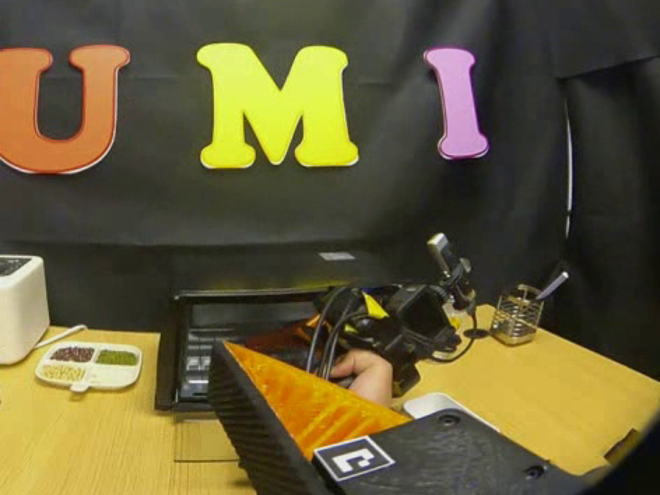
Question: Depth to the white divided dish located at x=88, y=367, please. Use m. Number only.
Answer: 0.54

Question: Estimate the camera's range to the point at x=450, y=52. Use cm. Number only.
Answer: 98

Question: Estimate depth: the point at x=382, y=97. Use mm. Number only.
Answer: 943

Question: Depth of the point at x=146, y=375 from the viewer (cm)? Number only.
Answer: 59

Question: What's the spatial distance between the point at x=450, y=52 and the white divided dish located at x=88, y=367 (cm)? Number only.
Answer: 104

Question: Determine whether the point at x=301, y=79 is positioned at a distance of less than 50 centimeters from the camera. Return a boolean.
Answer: false

